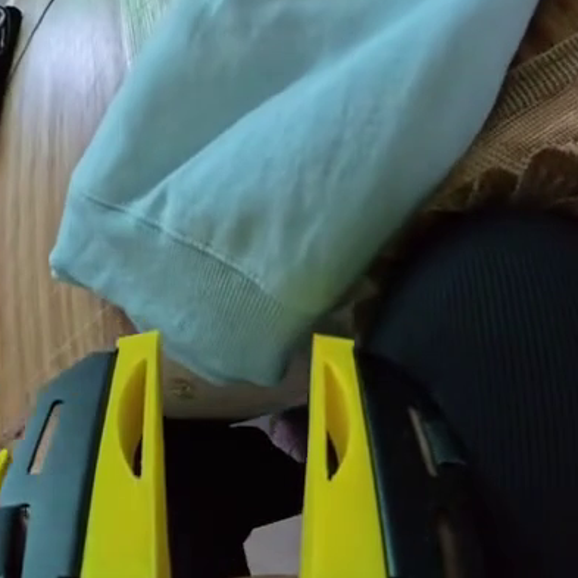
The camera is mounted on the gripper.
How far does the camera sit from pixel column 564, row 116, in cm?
16.6 centimeters
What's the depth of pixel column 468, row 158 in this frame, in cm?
18.7 centimeters
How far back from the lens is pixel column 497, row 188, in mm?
196 millimeters
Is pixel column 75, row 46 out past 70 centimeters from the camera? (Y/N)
N
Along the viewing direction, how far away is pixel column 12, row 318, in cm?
57.4 centimeters
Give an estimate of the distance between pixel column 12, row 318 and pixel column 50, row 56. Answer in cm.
46.4 centimeters
